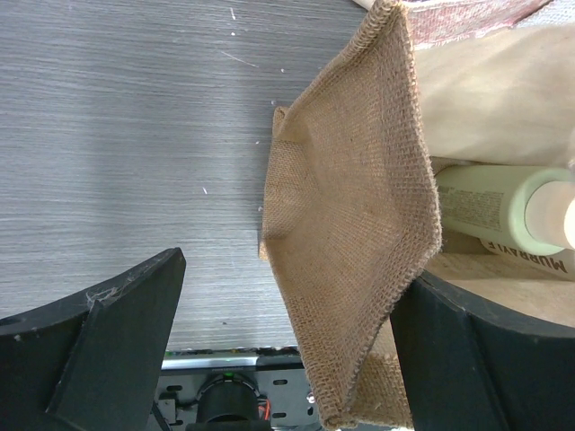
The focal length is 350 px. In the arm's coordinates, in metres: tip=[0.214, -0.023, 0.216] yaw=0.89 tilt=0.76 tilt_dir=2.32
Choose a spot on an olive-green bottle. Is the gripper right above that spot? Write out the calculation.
Olive-green bottle: pixel (485, 211)
Spot straight below the gripper: (256, 207)
Error right in the image ≈ 0.183 m
Error up in the image ≈ 0.006 m
Image right, in the arm's axes = (cos(yaw), sin(yaw)) = (cos(0.89), sin(0.89)) = (0.629, 0.777)
Image up, in the arm's axes = (-sin(yaw), cos(yaw)) = (-0.777, 0.629)
Move = error right × image right + error up × image up = 0.183 × (0.629, 0.777) + 0.006 × (-0.777, 0.629) = (0.110, 0.146) m
Goal = tip + move = (0.214, -0.023) + (0.110, 0.146) = (0.324, 0.123) m
Length of the move = √(0.110² + 0.146²) = 0.183 m
Lined up (within 0.02 m)? 0.183 ≥ 0.02, so no
